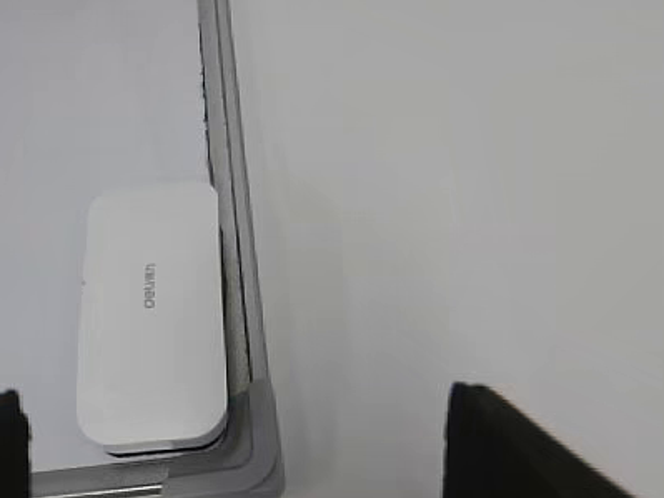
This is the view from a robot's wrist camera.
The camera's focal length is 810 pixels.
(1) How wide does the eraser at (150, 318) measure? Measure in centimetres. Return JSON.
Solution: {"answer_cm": 6.1}
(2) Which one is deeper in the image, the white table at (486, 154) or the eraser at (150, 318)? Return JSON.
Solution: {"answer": "white table"}
